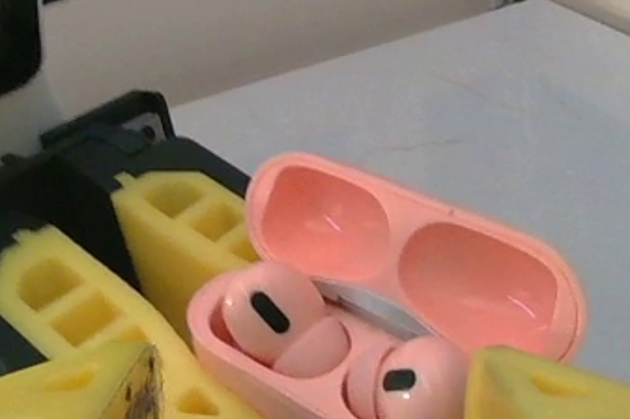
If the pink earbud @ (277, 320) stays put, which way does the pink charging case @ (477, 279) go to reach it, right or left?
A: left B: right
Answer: A
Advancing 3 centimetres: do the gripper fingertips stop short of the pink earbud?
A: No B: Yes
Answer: A
